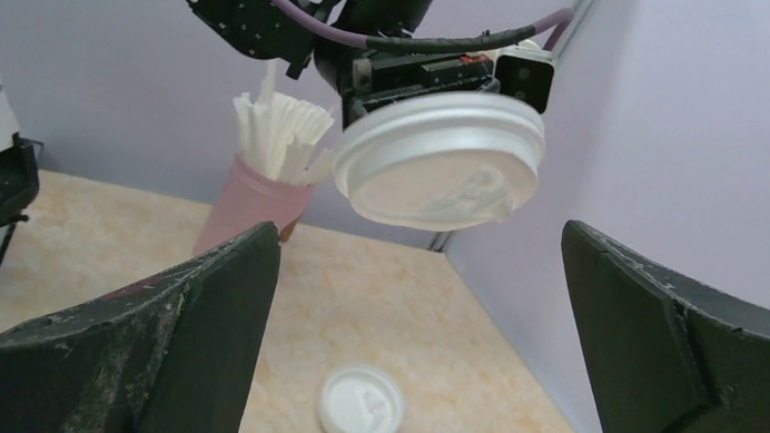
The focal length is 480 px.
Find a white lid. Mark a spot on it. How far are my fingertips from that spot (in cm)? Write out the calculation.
Where the fingertips would meet: at (421, 235), depth ≈ 14.9 cm
White lid: at (359, 399), depth ≈ 52.7 cm
Ahead = object depth - fingertip depth = 52.7 - 14.9 = 37.8 cm
Right of the fingertips ≈ -7.8 cm
Down from the fingertips ≈ 23.2 cm
Straight-line distance = √(ahead² + right² + down²) = √(37.8² + (-7.8)² + 23.2²) = 45.0 cm
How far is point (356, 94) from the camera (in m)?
0.281
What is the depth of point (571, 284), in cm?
14.1
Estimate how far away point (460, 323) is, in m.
0.821
